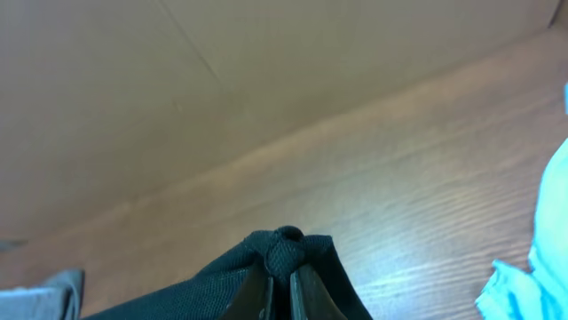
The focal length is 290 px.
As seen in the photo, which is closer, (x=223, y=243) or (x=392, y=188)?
(x=392, y=188)

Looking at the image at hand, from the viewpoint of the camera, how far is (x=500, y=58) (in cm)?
61.0

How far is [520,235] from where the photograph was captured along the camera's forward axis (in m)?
0.445

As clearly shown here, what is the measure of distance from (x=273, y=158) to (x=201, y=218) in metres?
0.227

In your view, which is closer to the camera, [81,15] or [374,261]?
[81,15]

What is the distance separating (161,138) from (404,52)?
55.0 centimetres

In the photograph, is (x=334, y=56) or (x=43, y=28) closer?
(x=43, y=28)

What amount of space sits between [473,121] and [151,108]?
63.8 centimetres

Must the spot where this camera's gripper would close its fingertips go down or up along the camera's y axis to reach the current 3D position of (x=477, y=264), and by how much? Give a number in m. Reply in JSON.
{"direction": "down", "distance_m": 0.130}

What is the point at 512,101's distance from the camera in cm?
55.3

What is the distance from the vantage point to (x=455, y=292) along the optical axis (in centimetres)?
43.9

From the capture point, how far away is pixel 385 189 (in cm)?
56.1

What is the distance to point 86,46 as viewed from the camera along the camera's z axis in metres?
0.446

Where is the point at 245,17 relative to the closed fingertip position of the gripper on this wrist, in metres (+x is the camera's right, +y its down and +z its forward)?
(-0.058, -0.265, 0.371)

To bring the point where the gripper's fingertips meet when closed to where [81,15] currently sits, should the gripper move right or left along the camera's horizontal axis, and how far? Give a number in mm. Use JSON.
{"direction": "left", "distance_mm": 288}

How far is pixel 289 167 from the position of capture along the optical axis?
0.671m

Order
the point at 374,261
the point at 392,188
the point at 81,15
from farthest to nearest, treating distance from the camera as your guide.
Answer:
1. the point at 392,188
2. the point at 374,261
3. the point at 81,15

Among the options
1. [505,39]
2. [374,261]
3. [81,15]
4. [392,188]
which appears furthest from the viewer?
[505,39]

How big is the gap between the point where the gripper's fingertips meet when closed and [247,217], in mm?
566

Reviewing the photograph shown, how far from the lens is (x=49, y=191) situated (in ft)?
2.302

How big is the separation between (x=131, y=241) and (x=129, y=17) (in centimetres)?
55.0

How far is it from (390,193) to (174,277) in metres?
0.498

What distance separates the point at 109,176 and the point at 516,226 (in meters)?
0.840

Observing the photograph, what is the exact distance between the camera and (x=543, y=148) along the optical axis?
1.614ft

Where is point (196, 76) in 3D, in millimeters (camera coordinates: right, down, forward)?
(-158, -152, 534)

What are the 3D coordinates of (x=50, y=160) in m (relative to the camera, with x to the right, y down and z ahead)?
(-0.504, 0.003, 0.620)

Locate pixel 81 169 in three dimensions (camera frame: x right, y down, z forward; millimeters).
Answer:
(-466, 24, 664)
